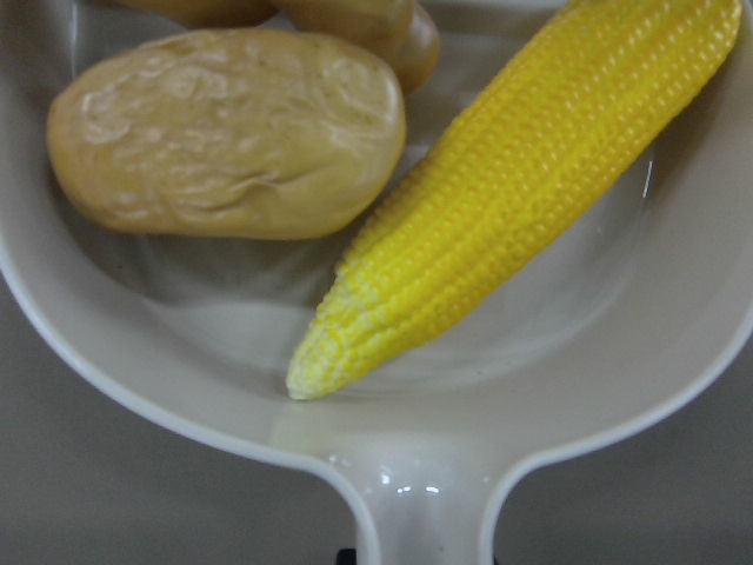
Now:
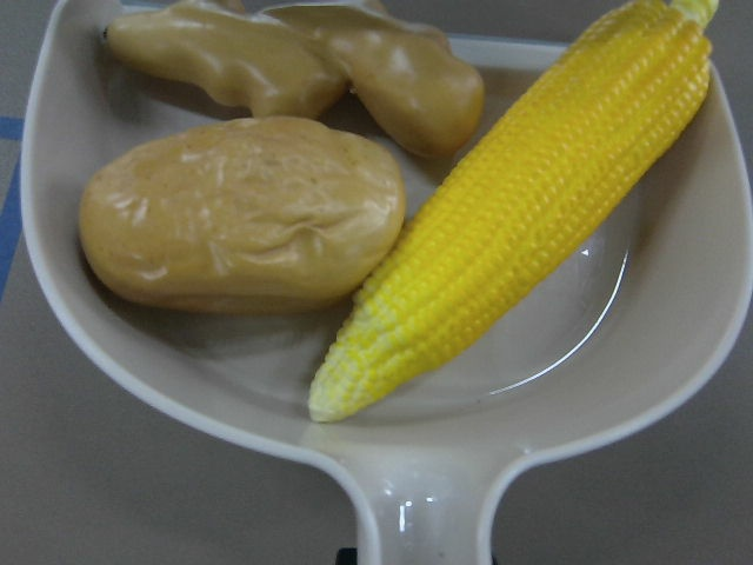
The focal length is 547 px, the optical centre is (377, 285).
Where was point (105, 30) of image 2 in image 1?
out of view
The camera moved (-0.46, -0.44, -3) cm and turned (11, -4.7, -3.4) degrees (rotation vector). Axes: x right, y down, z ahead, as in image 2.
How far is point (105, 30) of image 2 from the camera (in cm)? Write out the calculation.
Match in image 1: out of view, so can't triangulate
Estimated depth ≈ 19.8 cm
